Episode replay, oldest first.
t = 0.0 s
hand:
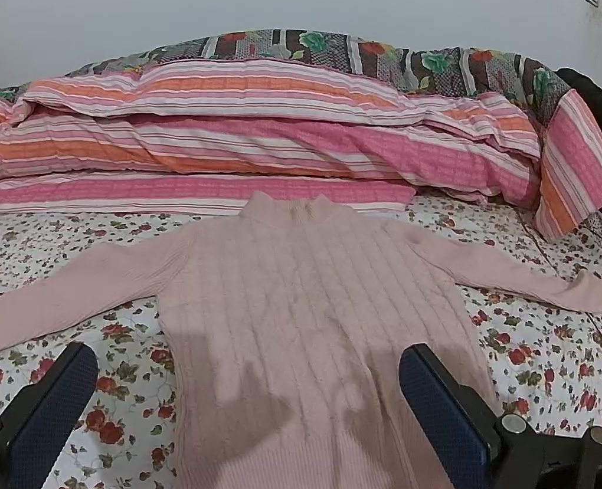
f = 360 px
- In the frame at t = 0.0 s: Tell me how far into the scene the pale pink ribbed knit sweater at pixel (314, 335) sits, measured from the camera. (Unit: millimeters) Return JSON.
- {"value_mm": 376}
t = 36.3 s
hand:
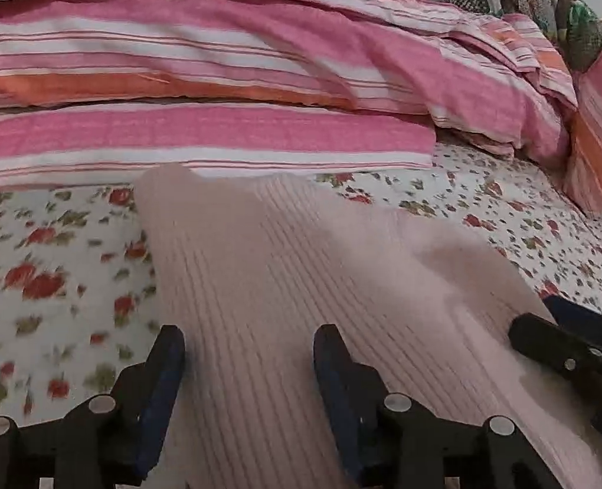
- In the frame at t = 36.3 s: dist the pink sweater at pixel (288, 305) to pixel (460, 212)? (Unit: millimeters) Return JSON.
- {"value_mm": 249}
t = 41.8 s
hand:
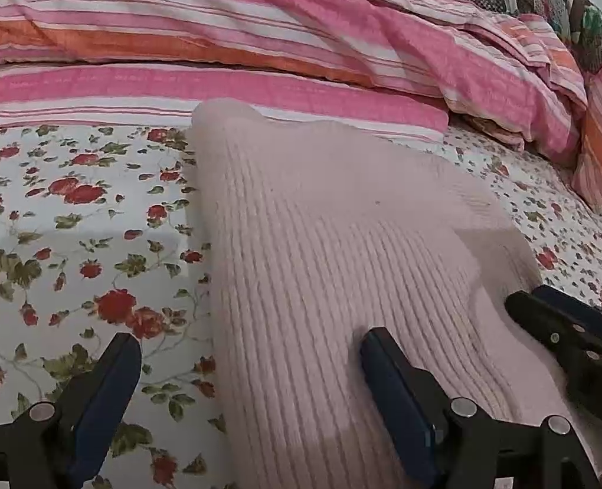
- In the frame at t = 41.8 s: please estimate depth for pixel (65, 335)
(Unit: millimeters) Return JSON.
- {"value_mm": 126}
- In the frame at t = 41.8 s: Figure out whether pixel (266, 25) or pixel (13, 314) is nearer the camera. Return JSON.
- {"value": "pixel (13, 314)"}
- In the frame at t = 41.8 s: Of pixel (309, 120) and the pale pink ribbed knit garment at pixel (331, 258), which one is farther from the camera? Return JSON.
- {"value": "pixel (309, 120)"}
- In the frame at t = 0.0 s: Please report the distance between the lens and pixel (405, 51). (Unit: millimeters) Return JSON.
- {"value_mm": 741}
